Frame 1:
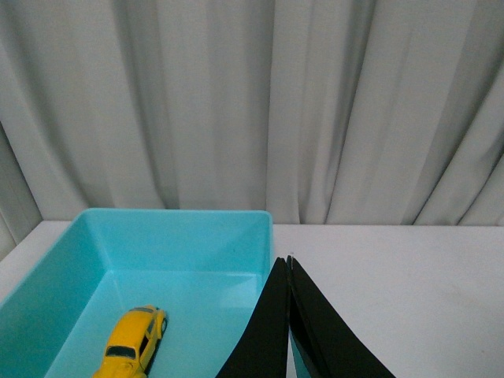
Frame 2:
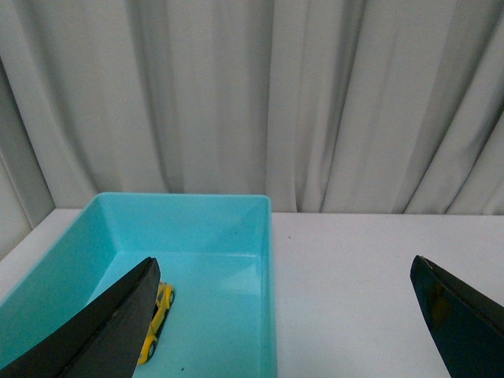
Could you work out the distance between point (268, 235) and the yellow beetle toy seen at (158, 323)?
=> Around 158 millimetres.
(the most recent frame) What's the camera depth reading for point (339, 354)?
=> Around 341 millimetres.
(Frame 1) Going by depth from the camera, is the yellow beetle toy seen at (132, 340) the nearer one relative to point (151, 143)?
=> Yes.
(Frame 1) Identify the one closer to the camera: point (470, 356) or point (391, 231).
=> Point (470, 356).
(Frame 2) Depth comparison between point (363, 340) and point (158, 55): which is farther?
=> Point (158, 55).
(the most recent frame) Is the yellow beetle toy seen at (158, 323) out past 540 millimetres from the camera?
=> No.
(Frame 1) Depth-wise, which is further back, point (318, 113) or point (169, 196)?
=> Point (169, 196).
